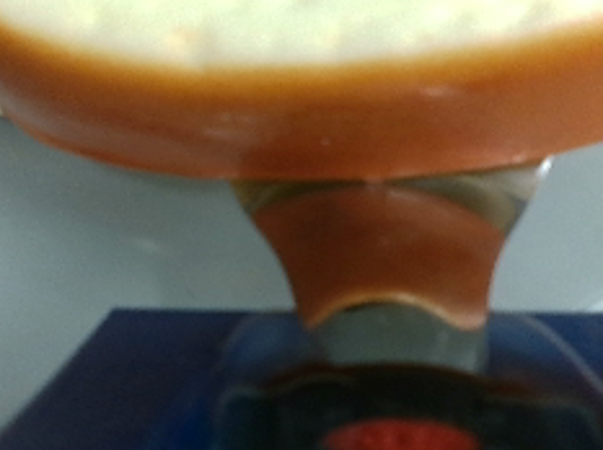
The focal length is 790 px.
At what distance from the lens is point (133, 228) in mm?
146

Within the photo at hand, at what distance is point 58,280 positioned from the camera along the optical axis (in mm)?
142

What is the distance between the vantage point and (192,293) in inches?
5.54

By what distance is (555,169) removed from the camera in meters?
0.15

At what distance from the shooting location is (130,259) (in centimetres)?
14.3

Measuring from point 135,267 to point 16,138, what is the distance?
0.04 meters

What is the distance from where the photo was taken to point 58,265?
0.14m

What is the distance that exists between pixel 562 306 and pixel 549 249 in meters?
0.01

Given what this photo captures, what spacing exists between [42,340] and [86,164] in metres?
0.03

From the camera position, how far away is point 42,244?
5.71 inches

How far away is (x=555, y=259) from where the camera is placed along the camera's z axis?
14.7 centimetres

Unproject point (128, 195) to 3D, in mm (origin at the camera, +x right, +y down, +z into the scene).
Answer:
(-32, -6, 148)

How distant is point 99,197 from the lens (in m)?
0.15

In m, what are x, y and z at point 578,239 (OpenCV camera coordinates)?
(0.052, 0.003, 0.148)

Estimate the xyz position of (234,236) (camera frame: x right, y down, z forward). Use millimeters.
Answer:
(-12, 2, 144)
